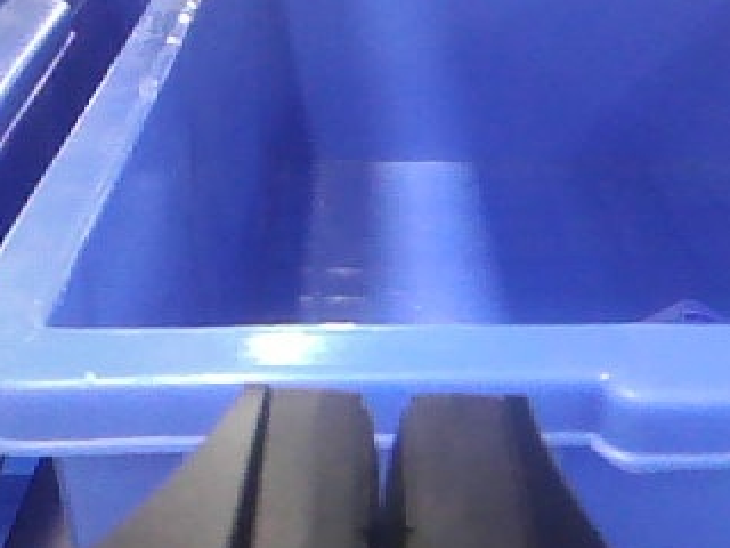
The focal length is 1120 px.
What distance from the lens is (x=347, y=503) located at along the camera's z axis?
0.099 metres

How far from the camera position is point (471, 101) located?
0.651 meters

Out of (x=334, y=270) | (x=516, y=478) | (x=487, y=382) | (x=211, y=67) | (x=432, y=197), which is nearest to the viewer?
(x=516, y=478)

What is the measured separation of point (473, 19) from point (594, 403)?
1.505 feet

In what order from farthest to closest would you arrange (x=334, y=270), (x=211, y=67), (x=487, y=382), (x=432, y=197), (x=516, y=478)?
(x=432, y=197)
(x=334, y=270)
(x=211, y=67)
(x=487, y=382)
(x=516, y=478)

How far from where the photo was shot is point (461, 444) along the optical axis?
107mm

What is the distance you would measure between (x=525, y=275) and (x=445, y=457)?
17.99 inches

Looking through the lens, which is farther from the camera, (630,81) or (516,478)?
(630,81)

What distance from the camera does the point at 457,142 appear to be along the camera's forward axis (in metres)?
0.664

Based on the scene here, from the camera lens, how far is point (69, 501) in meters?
0.215

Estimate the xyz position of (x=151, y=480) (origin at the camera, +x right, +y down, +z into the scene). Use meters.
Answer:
(-0.039, 0.038, 0.210)

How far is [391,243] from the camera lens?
586 mm

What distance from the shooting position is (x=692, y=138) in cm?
65.9

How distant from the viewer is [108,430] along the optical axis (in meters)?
0.202

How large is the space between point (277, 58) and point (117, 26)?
0.363 ft

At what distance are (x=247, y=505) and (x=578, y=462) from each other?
12.6cm

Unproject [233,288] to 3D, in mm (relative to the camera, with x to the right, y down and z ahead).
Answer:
(-53, 6, 458)

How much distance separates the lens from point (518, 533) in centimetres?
9.1

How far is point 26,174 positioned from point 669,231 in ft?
1.169

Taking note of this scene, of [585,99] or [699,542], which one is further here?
[585,99]

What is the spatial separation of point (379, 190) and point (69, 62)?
252mm

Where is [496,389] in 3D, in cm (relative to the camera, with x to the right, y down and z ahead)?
(2.4, 2.1, 20.3)

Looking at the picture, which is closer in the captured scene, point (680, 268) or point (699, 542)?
point (699, 542)
